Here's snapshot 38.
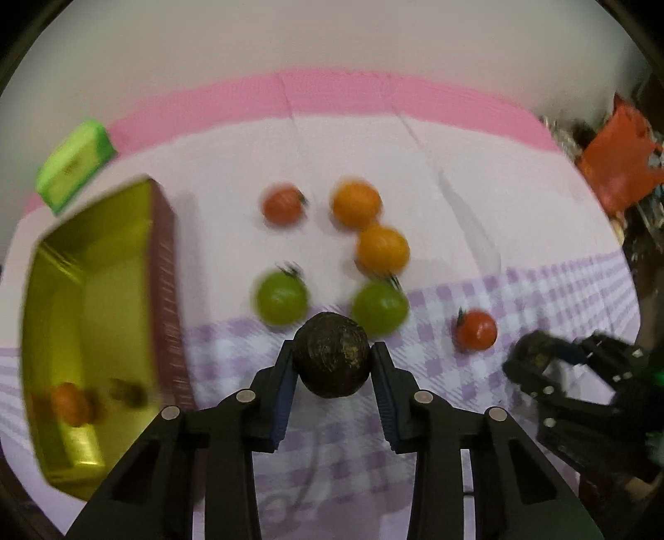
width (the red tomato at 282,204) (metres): 0.035
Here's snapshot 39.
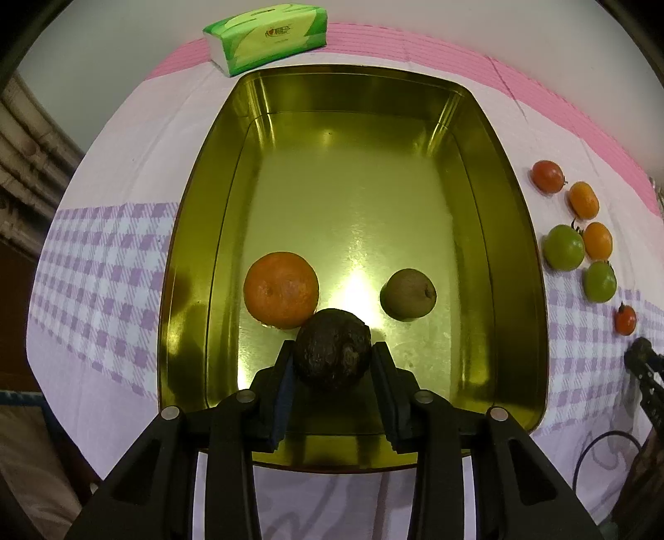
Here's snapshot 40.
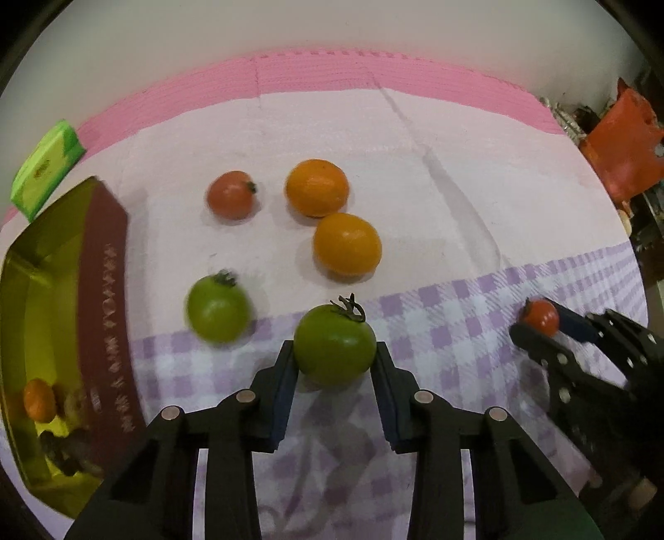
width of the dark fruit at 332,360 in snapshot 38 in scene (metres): 0.035
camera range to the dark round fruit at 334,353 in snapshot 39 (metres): 0.102
